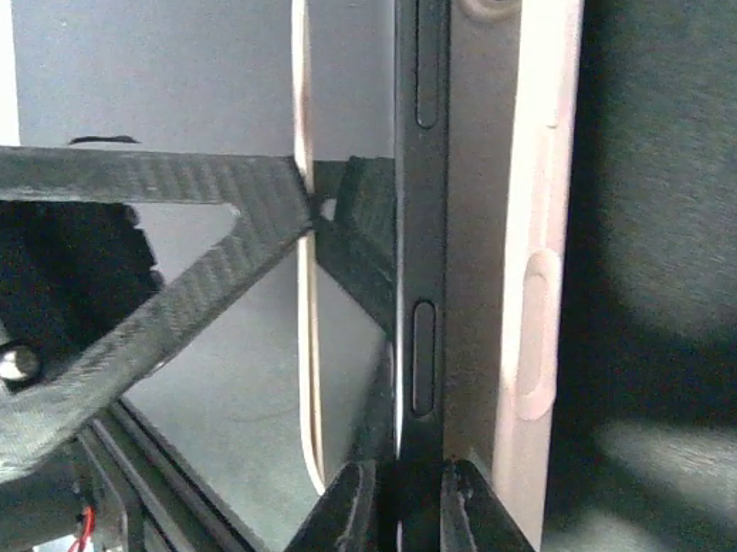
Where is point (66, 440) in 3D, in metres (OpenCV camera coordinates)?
(-0.057, 0.031, 0.105)

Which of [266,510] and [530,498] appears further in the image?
[266,510]

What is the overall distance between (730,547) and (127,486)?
0.315 meters

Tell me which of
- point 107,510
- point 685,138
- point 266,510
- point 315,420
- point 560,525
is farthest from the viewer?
point 107,510

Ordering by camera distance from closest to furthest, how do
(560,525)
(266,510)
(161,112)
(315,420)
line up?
(560,525)
(315,420)
(266,510)
(161,112)

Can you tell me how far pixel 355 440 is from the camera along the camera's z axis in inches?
4.99

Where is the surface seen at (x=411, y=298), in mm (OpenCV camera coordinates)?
(6, 3, 82)

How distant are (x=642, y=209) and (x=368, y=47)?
63mm

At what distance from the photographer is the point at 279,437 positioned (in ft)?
0.599

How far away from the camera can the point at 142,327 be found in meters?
0.108

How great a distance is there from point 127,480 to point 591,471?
29.8cm

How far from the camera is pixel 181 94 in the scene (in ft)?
0.740

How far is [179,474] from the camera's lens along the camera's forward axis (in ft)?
0.887

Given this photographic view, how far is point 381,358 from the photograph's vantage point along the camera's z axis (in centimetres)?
12.0

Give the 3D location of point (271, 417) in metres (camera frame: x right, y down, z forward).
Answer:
(-0.032, 0.048, 0.186)

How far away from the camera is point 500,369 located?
87 mm

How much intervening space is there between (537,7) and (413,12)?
0.71 inches

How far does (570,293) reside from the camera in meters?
0.096

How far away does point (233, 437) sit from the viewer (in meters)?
0.211

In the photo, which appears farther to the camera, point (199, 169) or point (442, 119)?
point (199, 169)

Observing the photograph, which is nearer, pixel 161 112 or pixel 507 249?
pixel 507 249

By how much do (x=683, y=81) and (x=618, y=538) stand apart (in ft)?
0.245
